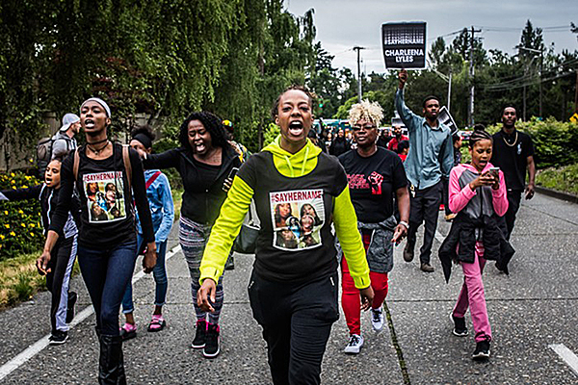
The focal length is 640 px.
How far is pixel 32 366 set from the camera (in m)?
4.87

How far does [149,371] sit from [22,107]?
6299 millimetres

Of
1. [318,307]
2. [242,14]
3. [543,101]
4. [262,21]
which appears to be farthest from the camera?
[543,101]

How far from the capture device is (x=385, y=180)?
16.7 feet

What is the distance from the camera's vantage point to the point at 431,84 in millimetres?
79938

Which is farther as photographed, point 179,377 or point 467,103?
point 467,103

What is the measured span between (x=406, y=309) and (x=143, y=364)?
8.64 ft

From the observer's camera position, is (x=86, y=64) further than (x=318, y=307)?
Yes

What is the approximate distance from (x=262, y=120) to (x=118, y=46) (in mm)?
19226

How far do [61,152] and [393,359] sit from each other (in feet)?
11.0

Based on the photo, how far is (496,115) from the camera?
75.4 metres

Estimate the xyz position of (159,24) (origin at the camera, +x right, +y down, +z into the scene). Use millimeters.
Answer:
(-2088, -2710, 10250)

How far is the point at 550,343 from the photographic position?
5.12 meters

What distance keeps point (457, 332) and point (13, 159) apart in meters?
13.0

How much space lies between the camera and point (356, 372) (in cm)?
461

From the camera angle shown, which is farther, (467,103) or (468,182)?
(467,103)

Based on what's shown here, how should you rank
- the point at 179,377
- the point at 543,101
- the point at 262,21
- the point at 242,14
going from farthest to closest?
the point at 543,101 > the point at 262,21 > the point at 242,14 > the point at 179,377

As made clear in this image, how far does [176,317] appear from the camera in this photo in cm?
614

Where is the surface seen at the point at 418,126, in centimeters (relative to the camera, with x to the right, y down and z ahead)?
(161, -82, 792)

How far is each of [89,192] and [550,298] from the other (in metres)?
4.66

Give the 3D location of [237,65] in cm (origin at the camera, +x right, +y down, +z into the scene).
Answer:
(-164, -404, 2028)

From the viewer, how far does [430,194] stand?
793cm

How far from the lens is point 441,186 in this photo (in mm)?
8008
